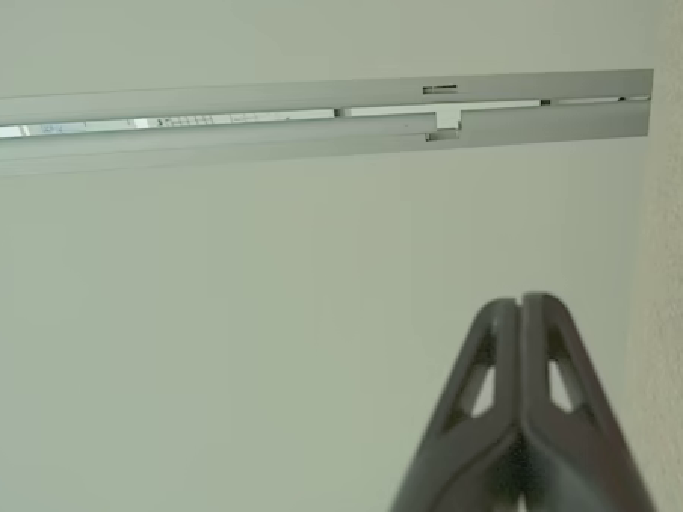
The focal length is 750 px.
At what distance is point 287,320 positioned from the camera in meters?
0.796

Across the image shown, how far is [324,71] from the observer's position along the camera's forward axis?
669mm

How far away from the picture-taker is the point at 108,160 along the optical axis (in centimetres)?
69.9

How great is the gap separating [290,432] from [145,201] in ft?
1.021

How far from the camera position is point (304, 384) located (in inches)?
32.85

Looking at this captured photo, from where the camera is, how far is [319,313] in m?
0.791

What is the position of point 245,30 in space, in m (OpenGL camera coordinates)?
(-0.078, 0.190, -0.657)

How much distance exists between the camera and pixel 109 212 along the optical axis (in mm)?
738

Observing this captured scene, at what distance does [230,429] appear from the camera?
87.6 cm

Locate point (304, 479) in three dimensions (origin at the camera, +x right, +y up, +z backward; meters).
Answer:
(-0.040, -0.258, -0.884)

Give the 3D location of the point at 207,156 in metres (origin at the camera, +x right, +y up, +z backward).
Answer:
(-0.113, 0.088, -0.690)

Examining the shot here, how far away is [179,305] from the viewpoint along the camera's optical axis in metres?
0.792

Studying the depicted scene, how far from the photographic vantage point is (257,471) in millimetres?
896
